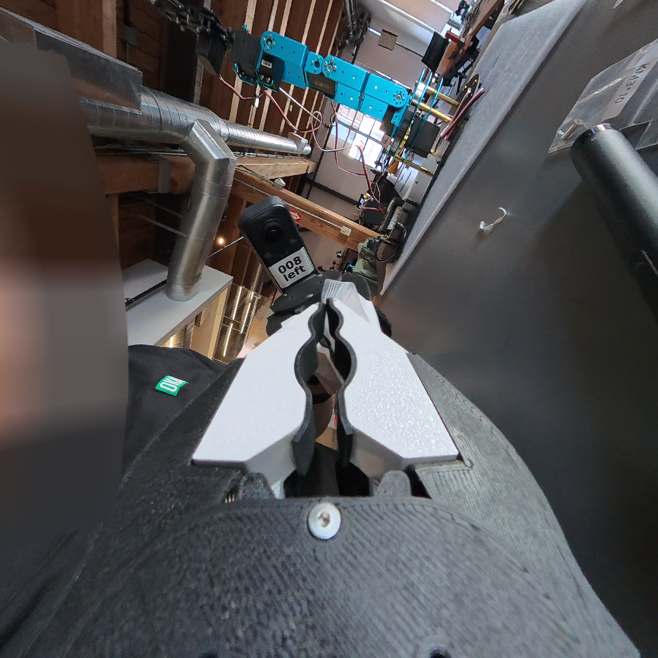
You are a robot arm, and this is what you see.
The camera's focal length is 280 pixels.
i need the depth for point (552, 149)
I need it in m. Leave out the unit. 0.167
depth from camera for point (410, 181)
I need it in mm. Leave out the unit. 2425
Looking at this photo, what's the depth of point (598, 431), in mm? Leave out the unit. 88
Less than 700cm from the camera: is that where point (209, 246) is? Yes
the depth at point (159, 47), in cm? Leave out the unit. 268.2
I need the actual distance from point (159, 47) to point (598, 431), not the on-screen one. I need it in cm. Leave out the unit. 417.1
